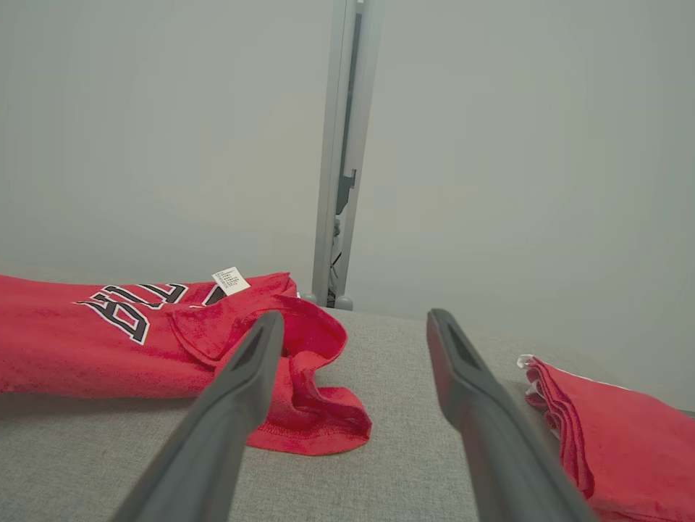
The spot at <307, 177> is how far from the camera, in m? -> I'd say 0.670 meters.
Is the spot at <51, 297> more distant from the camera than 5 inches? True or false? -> true
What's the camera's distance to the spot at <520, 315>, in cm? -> Close to 74.2 centimeters.
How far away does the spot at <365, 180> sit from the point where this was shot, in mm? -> 675 millimeters.
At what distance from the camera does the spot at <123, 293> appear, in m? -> I'd estimate 0.317 meters.
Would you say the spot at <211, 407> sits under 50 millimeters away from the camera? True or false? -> false
